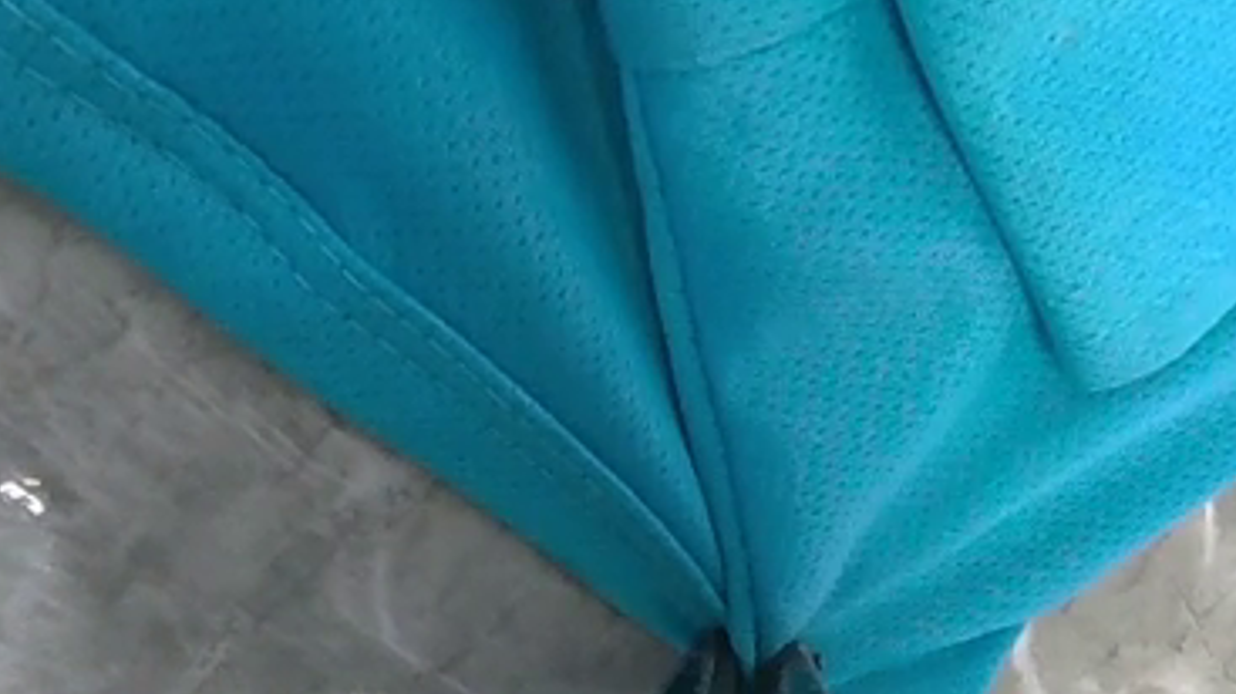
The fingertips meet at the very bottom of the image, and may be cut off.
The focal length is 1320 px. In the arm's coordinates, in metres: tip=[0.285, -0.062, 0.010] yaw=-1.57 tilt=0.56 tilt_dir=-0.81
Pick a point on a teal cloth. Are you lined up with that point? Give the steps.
Teal cloth: at (809, 341)
Going straight down, the gripper lands at: (735, 650)
Offset right in the image: about 0.003 m
Offset up in the image: about 0.043 m
Image right, in the arm's axes = (cos(yaw), sin(yaw)) = (cos(-1.57), sin(-1.57)) = (0.001, -1.000)
Image up, in the arm's axes = (-sin(yaw), cos(yaw)) = (1.000, 0.001)
Move = offset right * image right + offset up * image up = 0.003 * (0.001, -1.000) + 0.043 * (1.000, 0.001) = (0.043, -0.003) m
Goal = tip + move = (0.285, -0.062) + (0.043, -0.003) = (0.328, -0.065) m
Length of the move = sqrt(0.043^2 + (-0.003)^2) = 0.043 m
Lined up (within 0.02 m)? 0.043 >= 0.02, so no
